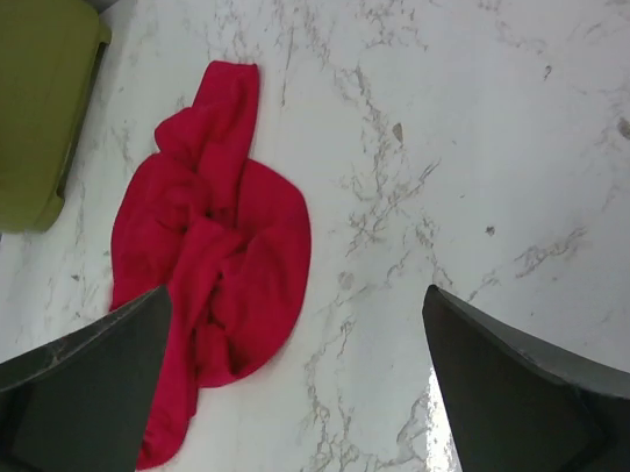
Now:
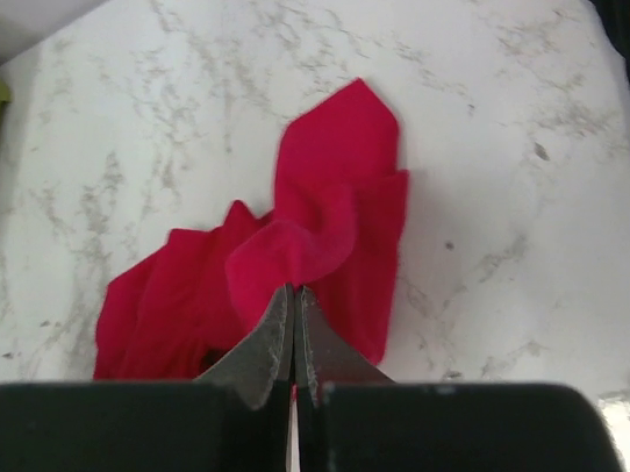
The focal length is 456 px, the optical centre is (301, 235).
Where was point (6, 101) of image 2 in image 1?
[105, 43]
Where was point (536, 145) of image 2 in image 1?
[621, 121]
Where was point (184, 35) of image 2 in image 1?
out of view
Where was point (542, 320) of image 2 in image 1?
[582, 333]
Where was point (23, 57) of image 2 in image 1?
[124, 1]
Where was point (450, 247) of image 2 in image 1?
[491, 231]
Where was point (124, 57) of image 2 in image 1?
[206, 2]
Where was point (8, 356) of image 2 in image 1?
[76, 278]
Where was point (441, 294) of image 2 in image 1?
[469, 284]
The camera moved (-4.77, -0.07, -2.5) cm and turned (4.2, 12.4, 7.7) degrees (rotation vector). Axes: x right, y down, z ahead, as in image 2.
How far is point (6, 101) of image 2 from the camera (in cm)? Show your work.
Match in image 1: (105, 43)
Lens distortion: small
With the camera's turn undone = (105, 43) rotated by (-4.2, -12.4, -7.7) degrees = (-44, 96)
Shift in x = -44 - 6 = -50 px
Pixels from centre = -44 - 301 = -345 px
Depth = (focal length * move right - pixels from centre * move ahead) / shift = (456 * (-4.77) - (-345) * (-2.5)) / (-50) = (-2175.12 - 862.5) / (-50) = -3037.62 / (-50) = 60.8 cm
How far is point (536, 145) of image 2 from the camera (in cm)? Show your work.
Match in image 1: (621, 121)
Lens distortion: small
With the camera's turn undone = (621, 121) rotated by (-4.2, -12.4, -7.7) degrees = (475, 136)
Shift in x = 475 - 536 = -61 px
Pixels from centre = 475 - 301 = 174 px
Depth = (focal length * move right - pixels from centre * move ahead) / shift = (456 * (-4.77) - 174 * (-2.5)) / (-61) = (-2175.12 - (-435)) / (-61) = -1740.12 / (-61) = 28.5 cm
